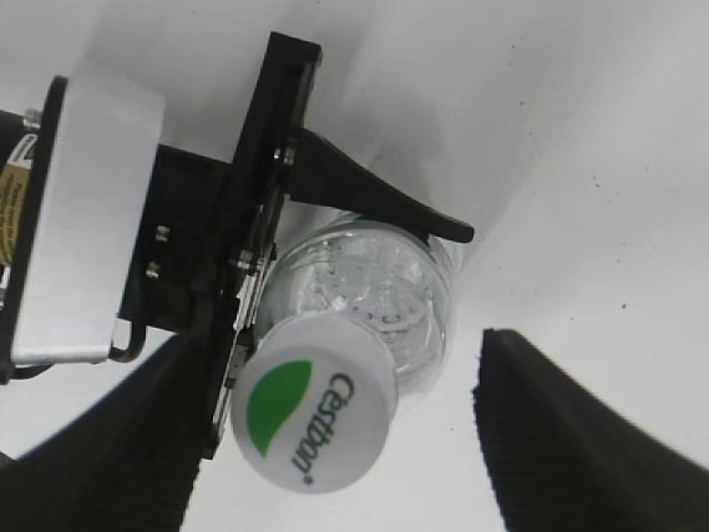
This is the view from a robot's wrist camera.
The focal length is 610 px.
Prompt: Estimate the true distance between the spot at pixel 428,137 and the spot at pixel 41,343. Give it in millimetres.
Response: 198

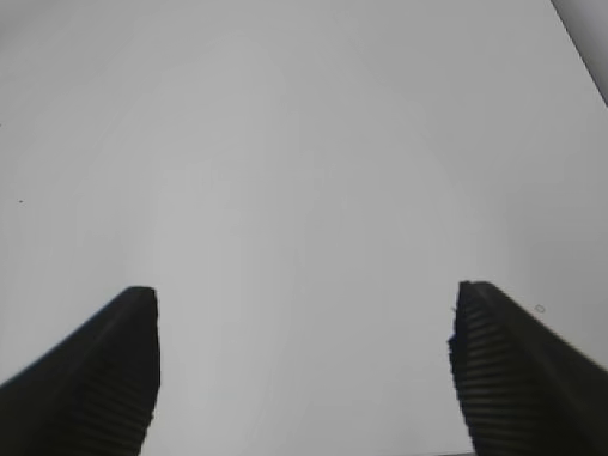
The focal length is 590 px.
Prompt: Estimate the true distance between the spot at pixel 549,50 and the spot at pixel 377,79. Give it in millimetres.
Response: 153

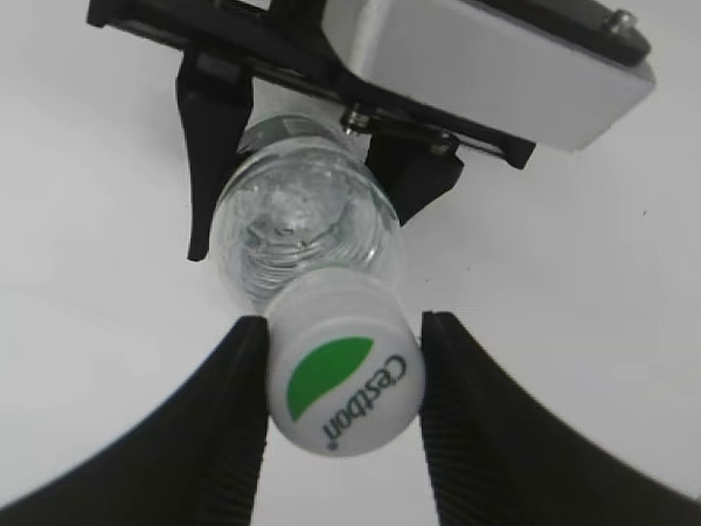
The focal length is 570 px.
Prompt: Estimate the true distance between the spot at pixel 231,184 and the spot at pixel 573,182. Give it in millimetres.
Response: 224

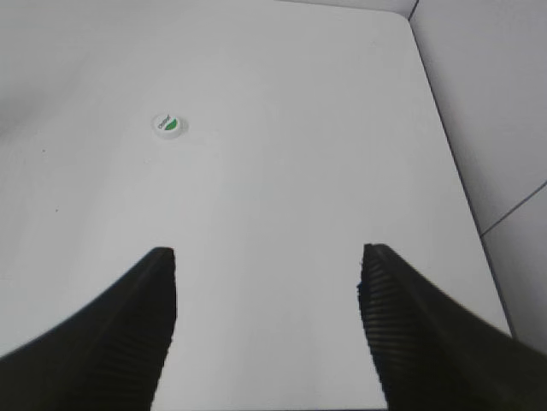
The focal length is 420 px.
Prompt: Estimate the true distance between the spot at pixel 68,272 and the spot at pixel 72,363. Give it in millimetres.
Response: 399

